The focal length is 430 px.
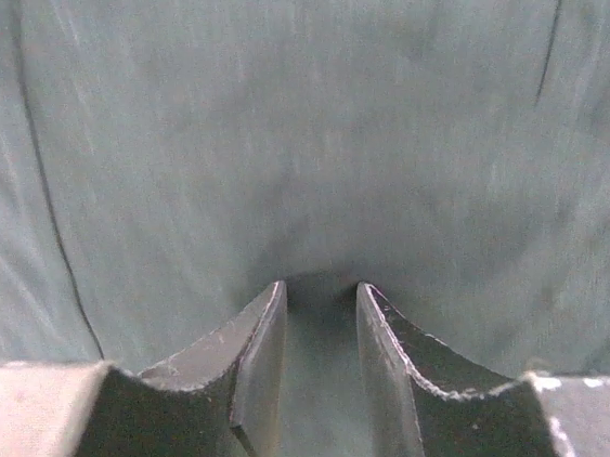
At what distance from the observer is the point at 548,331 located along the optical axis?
144mm

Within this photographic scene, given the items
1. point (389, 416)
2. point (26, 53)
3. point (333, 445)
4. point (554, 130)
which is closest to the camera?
point (389, 416)

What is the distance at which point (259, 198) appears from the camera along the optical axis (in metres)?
0.147

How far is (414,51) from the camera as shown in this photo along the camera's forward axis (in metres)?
0.127

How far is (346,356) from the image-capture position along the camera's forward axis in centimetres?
16.0

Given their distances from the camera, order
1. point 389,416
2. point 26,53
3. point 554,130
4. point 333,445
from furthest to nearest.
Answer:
point 333,445
point 26,53
point 554,130
point 389,416

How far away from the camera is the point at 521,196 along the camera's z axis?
13.0 cm

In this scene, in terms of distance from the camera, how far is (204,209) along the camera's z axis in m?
0.153

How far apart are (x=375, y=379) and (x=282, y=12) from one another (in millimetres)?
109

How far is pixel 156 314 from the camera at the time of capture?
0.173 m

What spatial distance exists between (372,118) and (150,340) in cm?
12.6

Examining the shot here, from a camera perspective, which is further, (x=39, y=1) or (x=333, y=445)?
(x=333, y=445)

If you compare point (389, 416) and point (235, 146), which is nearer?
point (389, 416)

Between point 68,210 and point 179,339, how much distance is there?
6.5 cm

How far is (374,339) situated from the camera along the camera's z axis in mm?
109

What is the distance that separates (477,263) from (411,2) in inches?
3.27

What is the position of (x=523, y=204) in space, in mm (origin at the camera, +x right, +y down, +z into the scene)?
(68, -8, 130)

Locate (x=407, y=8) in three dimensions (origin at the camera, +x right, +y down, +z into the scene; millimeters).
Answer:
(30, -63, 122)

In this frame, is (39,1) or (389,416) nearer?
(389,416)

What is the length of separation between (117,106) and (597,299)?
0.576ft

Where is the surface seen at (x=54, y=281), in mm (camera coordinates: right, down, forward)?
(-103, 22, 178)

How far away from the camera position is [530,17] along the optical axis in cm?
11.4
